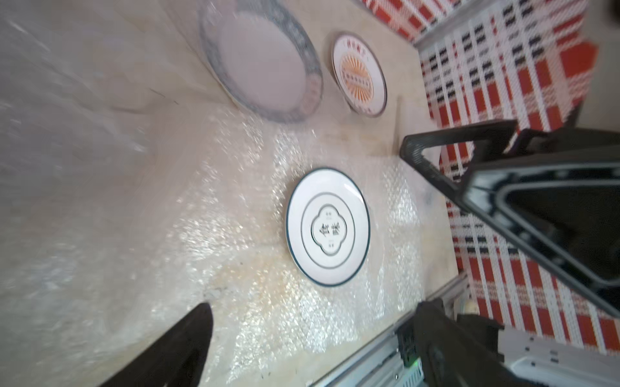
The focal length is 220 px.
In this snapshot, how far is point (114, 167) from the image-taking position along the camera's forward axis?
0.226m

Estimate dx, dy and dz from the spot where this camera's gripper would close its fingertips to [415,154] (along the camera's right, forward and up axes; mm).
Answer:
(72, 58, 74)

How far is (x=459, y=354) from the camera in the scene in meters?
0.068

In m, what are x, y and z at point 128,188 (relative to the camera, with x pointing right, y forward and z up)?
(-0.194, 0.229, 0.003)

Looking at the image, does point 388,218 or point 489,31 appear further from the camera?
point 489,31

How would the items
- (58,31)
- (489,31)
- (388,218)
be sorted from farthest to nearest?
(489,31) → (388,218) → (58,31)

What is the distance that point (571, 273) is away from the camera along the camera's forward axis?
0.090 metres

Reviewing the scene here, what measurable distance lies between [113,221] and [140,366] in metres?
0.218

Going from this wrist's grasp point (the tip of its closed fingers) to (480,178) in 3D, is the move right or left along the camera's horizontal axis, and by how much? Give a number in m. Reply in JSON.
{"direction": "right", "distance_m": 0.069}

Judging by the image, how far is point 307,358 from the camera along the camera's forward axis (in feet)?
1.030

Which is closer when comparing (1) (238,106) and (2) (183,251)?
(2) (183,251)

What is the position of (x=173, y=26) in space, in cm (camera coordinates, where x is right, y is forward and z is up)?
(-18.0, 28.1, 20.0)

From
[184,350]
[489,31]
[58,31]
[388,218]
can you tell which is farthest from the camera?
[489,31]

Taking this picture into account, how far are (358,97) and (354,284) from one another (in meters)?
0.366

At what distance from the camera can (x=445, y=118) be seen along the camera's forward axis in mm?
726

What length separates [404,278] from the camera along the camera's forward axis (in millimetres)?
481

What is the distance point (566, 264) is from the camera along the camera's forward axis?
91mm

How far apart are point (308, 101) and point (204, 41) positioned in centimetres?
17.3

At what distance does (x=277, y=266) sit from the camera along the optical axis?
12.17 inches

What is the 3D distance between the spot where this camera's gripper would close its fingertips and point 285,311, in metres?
0.239

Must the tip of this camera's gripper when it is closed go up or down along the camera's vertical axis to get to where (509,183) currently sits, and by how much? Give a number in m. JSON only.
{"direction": "up", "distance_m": 0.054}

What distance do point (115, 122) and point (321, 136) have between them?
28.4 centimetres

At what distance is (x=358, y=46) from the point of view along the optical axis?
50.3 cm

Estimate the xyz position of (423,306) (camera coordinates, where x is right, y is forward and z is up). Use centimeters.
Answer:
(4.7, 9.3, -4.6)

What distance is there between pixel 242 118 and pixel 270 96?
0.061 m

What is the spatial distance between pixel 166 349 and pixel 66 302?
0.217 m

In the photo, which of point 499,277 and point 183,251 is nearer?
point 183,251
